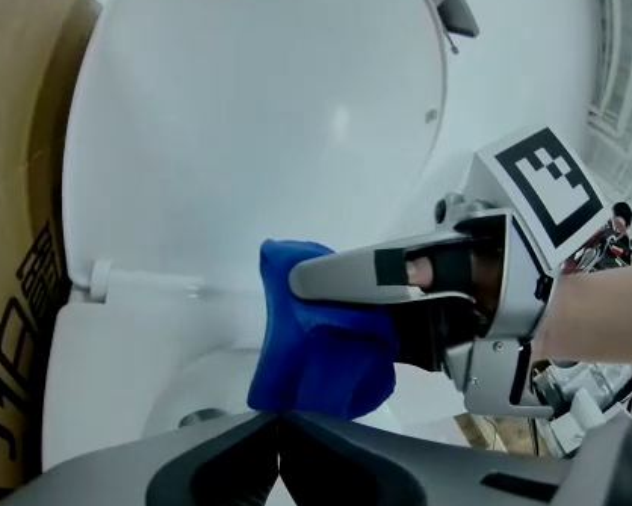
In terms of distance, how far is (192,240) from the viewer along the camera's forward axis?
202mm

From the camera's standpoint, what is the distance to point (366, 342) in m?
0.127

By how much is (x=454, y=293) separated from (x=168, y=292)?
23.3cm

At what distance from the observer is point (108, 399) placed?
10.3 centimetres

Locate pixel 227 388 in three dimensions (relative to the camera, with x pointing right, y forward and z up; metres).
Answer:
(-0.134, 0.297, -0.210)

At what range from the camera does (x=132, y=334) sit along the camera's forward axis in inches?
5.86

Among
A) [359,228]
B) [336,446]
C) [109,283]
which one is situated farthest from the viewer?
[359,228]

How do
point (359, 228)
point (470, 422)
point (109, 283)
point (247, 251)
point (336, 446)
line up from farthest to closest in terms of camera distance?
point (470, 422)
point (359, 228)
point (247, 251)
point (109, 283)
point (336, 446)

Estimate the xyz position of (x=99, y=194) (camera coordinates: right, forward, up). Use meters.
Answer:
(-0.163, 0.132, 0.054)

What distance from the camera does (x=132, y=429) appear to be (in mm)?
101

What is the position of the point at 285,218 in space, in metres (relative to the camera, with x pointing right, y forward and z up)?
(-0.032, 0.245, 0.038)

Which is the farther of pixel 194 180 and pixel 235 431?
pixel 194 180

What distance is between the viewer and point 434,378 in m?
0.647

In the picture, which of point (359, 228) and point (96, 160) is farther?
point (359, 228)

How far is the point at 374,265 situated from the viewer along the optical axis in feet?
0.395

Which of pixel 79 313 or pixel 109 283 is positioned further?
pixel 109 283

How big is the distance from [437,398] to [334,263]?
815 mm

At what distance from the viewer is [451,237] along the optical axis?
0.109 m

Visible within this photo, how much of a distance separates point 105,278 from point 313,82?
0.254m

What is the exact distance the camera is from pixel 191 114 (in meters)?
0.148

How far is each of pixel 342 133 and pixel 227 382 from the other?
361 millimetres

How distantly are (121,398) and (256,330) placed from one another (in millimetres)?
150

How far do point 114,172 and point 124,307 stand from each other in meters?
0.116
